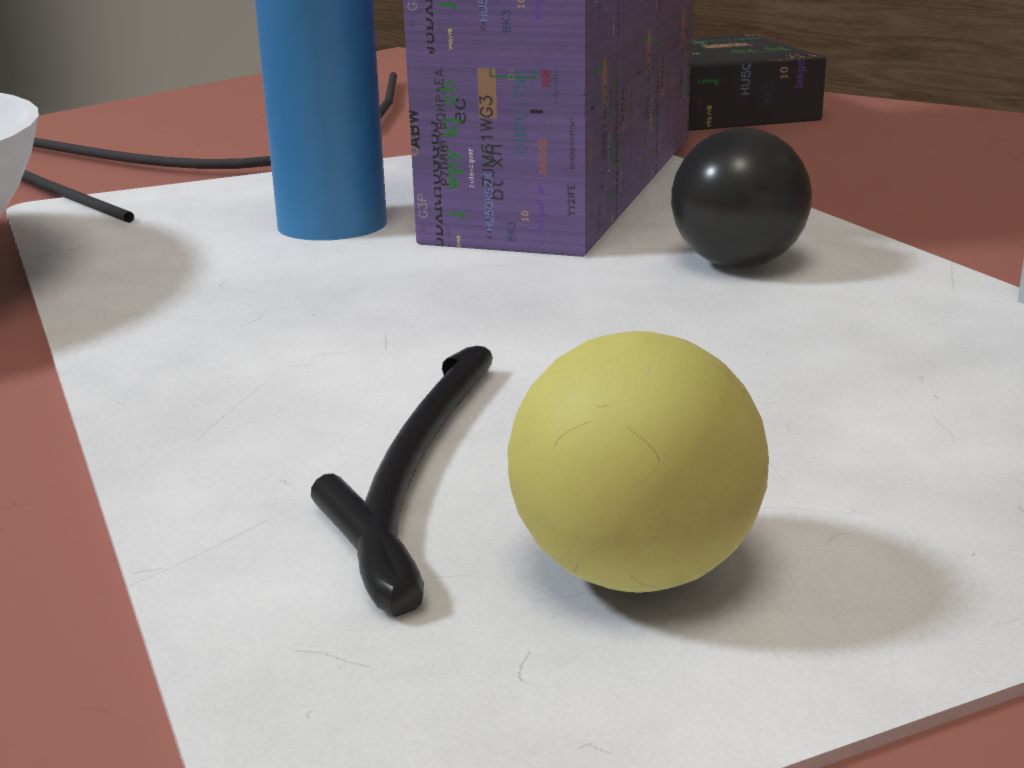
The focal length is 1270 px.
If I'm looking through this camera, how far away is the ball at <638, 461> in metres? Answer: 0.189
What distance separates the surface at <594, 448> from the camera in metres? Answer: 0.190
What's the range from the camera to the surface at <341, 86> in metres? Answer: 0.388
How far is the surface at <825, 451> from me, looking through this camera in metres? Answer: 0.259
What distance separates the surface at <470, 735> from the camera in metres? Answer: 0.180
